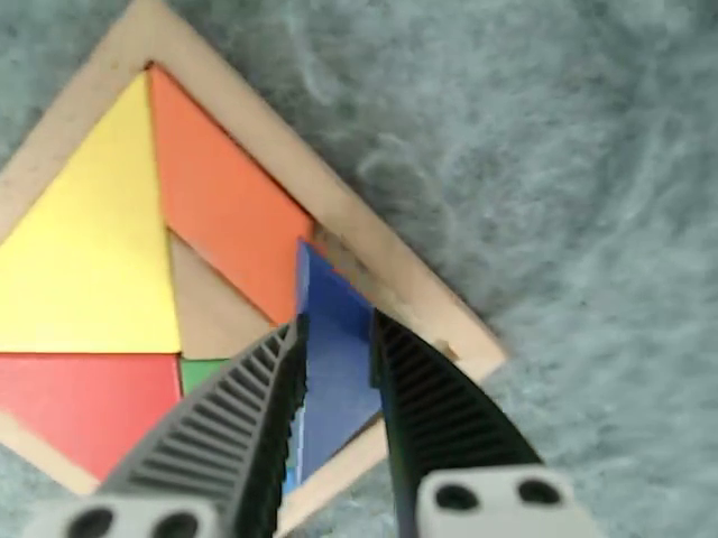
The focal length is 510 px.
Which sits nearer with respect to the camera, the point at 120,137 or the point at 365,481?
the point at 120,137

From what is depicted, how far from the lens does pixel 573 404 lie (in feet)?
0.476

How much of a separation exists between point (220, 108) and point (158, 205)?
0.086ft

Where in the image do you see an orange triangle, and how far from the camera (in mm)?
[224,202], 116 mm

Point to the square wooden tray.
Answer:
(395, 287)

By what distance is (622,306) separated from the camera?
0.134 m

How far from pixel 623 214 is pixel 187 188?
0.104m

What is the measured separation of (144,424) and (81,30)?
98 mm

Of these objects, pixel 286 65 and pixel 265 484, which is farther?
pixel 286 65

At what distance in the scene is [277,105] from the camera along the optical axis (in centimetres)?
11.8

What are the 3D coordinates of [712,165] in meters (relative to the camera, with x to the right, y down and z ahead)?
(0.087, -0.023, 0.121)

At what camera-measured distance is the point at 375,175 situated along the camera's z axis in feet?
0.406

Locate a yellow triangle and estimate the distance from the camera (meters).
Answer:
[91, 248], 0.120 meters

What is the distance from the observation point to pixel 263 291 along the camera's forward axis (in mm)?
124

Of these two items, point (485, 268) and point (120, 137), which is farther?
point (485, 268)

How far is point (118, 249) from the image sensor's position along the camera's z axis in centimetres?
12.0

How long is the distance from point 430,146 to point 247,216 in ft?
0.152

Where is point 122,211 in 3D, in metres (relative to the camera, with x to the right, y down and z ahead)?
(-0.051, -0.012, 0.117)

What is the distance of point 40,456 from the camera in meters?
0.143

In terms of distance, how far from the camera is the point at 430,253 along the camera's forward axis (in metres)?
0.130
